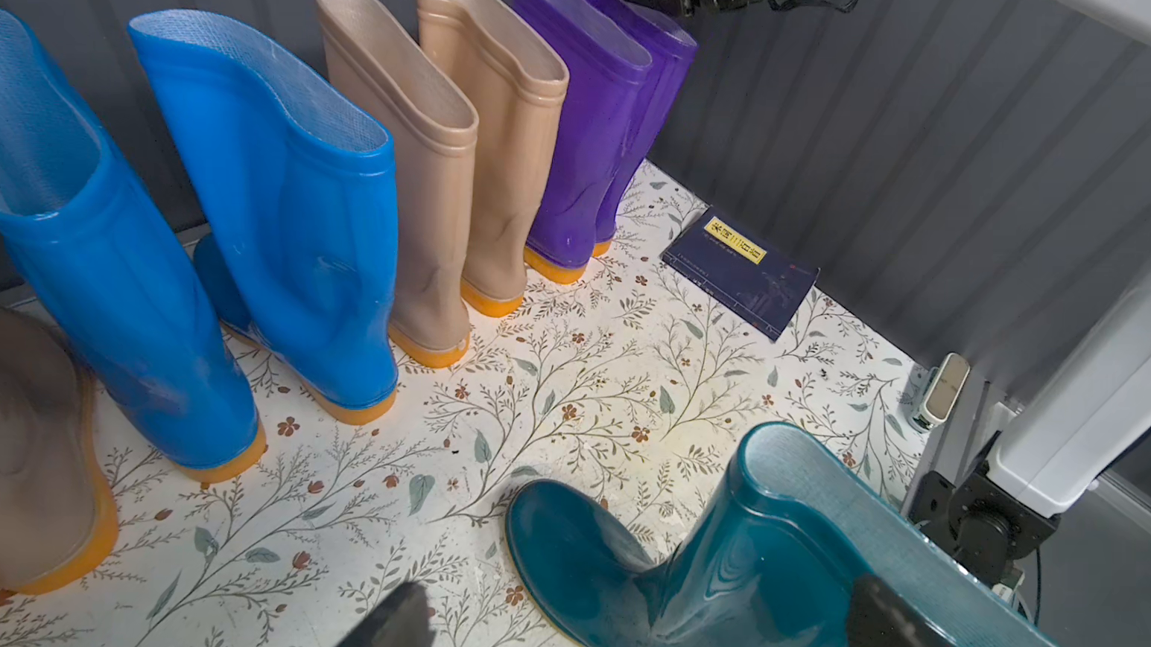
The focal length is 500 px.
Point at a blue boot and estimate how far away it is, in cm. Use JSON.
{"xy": [284, 153], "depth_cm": 28.1}
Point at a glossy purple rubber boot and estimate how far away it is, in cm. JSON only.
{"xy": [608, 63], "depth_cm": 41.6}
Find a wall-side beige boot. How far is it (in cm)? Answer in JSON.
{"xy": [384, 75], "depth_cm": 30.9}
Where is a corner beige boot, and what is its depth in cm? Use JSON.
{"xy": [489, 51], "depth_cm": 37.8}
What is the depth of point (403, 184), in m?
0.338
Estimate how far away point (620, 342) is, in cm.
57.6
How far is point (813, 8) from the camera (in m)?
0.628
